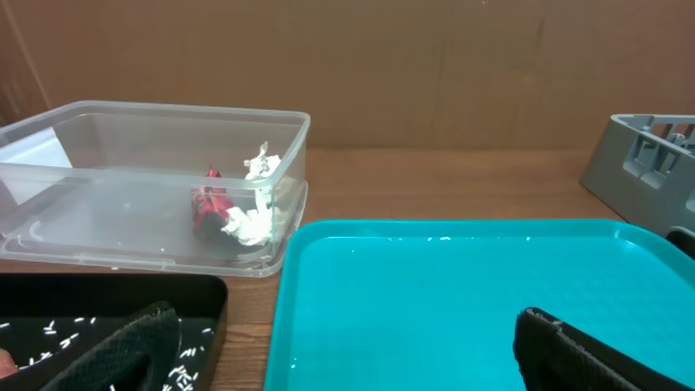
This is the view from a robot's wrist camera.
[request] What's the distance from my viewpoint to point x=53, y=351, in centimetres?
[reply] 26.2 cm.
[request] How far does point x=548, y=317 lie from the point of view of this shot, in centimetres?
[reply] The camera is 8.4 cm from point x=548, y=317.
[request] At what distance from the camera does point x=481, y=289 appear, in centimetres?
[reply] 33.0 cm or so.
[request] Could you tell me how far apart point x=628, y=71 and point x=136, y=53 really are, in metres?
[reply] Looks like 0.786 m.
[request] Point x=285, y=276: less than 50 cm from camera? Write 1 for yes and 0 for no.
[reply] 1
